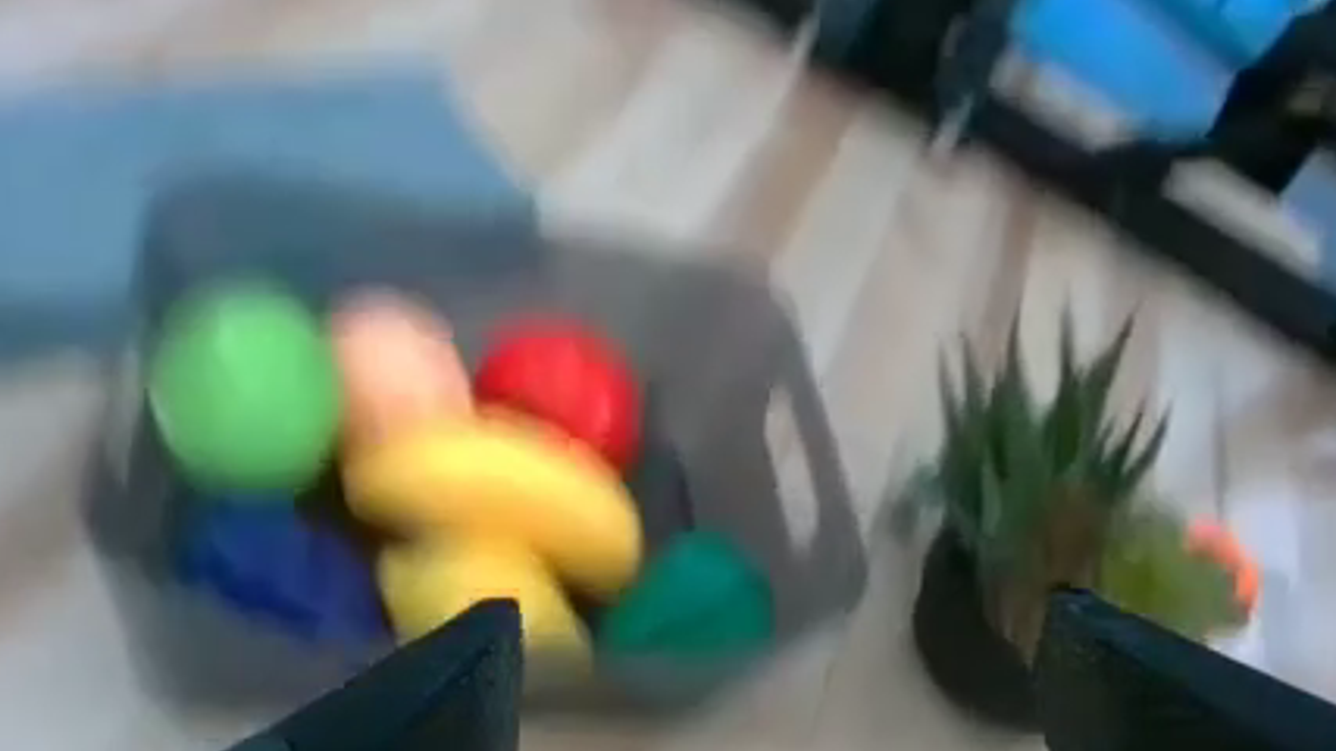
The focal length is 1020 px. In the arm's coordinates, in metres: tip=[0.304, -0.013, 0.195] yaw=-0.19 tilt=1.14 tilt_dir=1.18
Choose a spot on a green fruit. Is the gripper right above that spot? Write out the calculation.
Green fruit: pixel (242, 370)
Spot straight below the gripper: below the image
Offset right in the image ≈ -0.079 m
Offset up in the image ≈ 0.124 m
Image right, in the arm's axes = (cos(yaw), sin(yaw)) = (cos(-0.19), sin(-0.19)) = (0.982, -0.189)
Image up, in the arm's axes = (-sin(yaw), cos(yaw)) = (0.189, 0.982)
Move = offset right · image right + offset up · image up = -0.079 · (0.982, -0.189) + 0.124 · (0.189, 0.982) = (-0.054, 0.137) m
New position = tip + move = (0.304, -0.013) + (-0.054, 0.137) = (0.250, 0.124) m
Length of the move = √((-0.054)² + 0.137²) = 0.147 m
Lined up (within 0.02 m)? 0.147 ≥ 0.02, so no
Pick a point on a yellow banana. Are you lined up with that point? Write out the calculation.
Yellow banana: pixel (470, 477)
Spot straight below the gripper: below the image
Offset right in the image ≈ -0.016 m
Offset up in the image ≈ 0.128 m
Image right, in the arm's axes = (cos(yaw), sin(yaw)) = (cos(-0.19), sin(-0.19)) = (0.982, -0.189)
Image up, in the arm's axes = (-sin(yaw), cos(yaw)) = (0.189, 0.982)
Move = offset right · image right + offset up · image up = -0.016 · (0.982, -0.189) + 0.128 · (0.189, 0.982) = (0.008, 0.129) m
New position = tip + move = (0.304, -0.013) + (0.008, 0.129) = (0.312, 0.116) m
Length of the move = √(0.008² + 0.129²) = 0.129 m
Lined up (within 0.02 m)? 0.129 ≥ 0.02, so no
